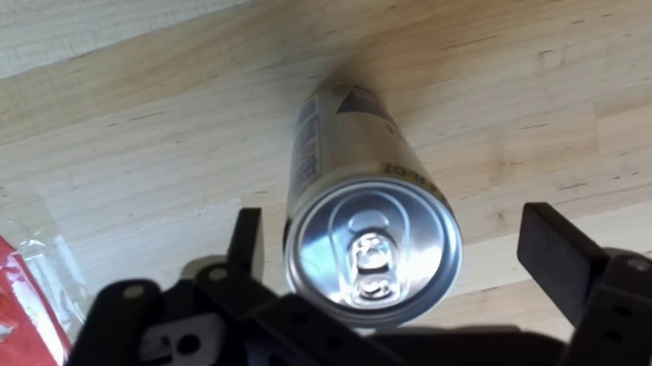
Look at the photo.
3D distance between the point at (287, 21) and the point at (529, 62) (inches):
5.0
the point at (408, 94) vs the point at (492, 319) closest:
point at (408, 94)
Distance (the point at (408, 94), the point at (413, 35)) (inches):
1.2
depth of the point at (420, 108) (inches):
10.3
